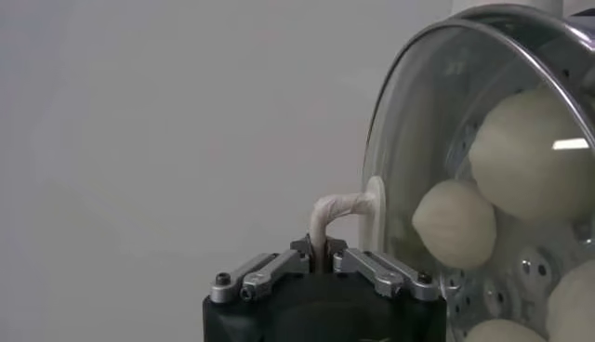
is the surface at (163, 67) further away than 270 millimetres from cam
yes
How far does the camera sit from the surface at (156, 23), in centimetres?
42.9
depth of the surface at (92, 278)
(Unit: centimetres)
44.7
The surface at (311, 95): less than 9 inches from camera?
no
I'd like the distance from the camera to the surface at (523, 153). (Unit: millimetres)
159
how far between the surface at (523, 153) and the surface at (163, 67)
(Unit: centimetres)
44.0
